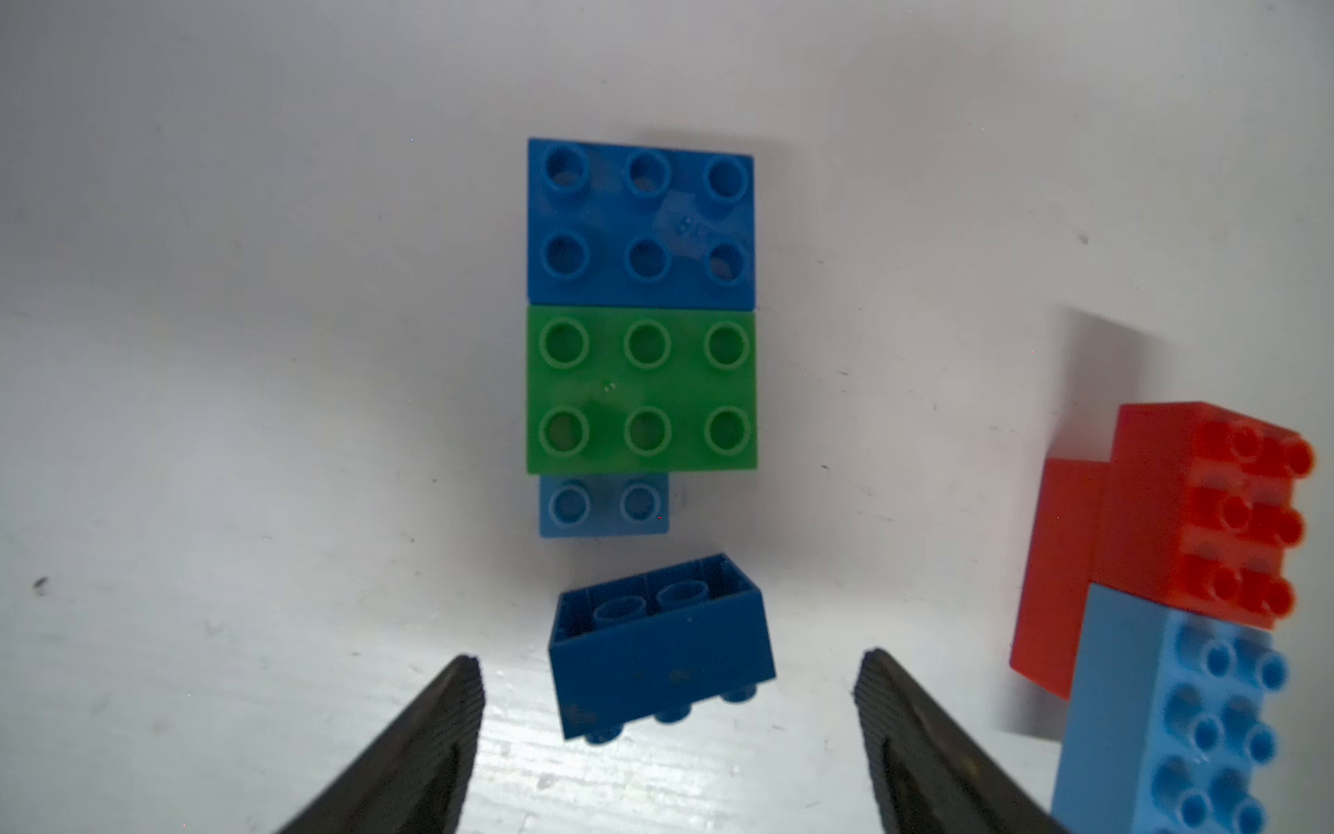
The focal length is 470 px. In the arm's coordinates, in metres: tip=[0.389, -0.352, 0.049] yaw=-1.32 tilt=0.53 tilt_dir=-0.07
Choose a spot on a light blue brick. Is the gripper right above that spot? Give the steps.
Light blue brick: at (1169, 739)
Going straight down, the gripper lands at: (664, 672)
Gap right in the image ≈ 0.118 m
Gap up in the image ≈ -0.022 m
Image right, in the arm's axes = (cos(yaw), sin(yaw)) = (cos(-1.32), sin(-1.32)) = (0.248, -0.969)
Image up, in the arm's axes = (-sin(yaw), cos(yaw)) = (0.969, 0.248)
Move = gap right · image right + gap up · image up = 0.118 · (0.248, -0.969) + (-0.022) · (0.969, 0.248) = (0.008, -0.120) m
Target = tip + move = (0.389, -0.352) + (0.008, -0.120) = (0.397, -0.472) m
Length of the move = √(0.008² + (-0.120)²) = 0.120 m
Lined up (within 0.02 m)? 0.120 ≥ 0.02, so no
